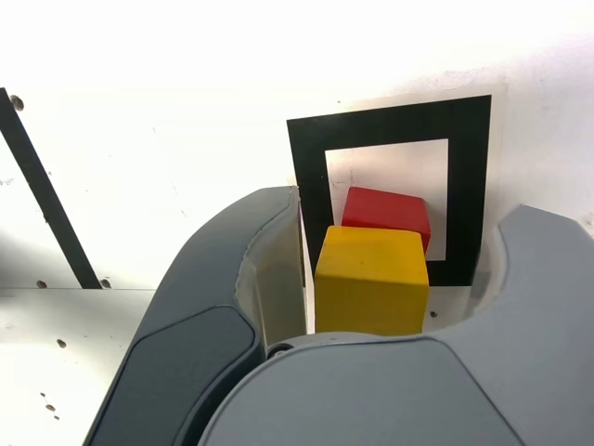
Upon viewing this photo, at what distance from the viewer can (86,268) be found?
0.898 feet

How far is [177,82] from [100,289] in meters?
0.178

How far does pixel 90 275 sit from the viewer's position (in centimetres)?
27.7

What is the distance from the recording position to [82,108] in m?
0.213

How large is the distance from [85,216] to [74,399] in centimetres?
23.2

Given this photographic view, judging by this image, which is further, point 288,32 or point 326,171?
point 326,171

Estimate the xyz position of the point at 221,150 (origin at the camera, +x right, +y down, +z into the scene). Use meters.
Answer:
(-0.041, -0.042, 0.205)

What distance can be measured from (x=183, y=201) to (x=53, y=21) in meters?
0.117

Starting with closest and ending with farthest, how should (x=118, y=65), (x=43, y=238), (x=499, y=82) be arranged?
(x=499, y=82), (x=118, y=65), (x=43, y=238)

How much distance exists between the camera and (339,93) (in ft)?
0.583

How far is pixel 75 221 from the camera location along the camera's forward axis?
0.836 feet

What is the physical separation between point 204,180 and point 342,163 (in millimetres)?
83

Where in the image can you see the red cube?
(388,209)

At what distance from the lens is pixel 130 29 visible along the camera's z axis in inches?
7.31

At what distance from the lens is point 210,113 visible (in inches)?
7.75

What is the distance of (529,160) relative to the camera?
172mm

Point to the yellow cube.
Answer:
(371, 282)

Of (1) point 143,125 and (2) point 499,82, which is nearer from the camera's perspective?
(2) point 499,82

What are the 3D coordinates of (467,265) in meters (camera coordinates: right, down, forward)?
(0.098, 0.024, 0.204)
